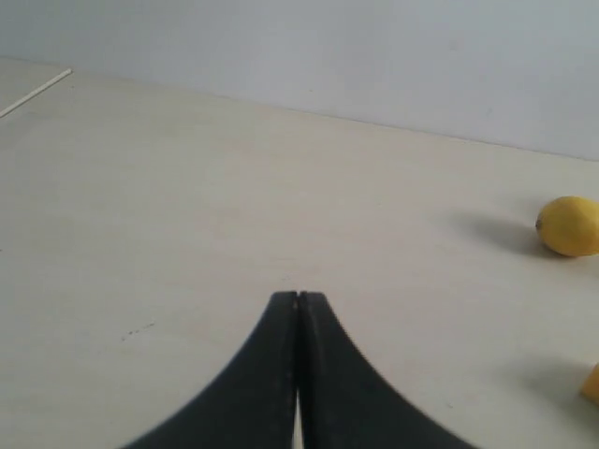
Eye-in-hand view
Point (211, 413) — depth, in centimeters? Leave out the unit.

6.6

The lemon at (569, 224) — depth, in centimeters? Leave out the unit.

43.7

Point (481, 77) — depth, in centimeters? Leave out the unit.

62.7

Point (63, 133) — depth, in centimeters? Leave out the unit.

52.7

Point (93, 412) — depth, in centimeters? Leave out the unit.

27.1

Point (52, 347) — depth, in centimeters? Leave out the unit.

30.2

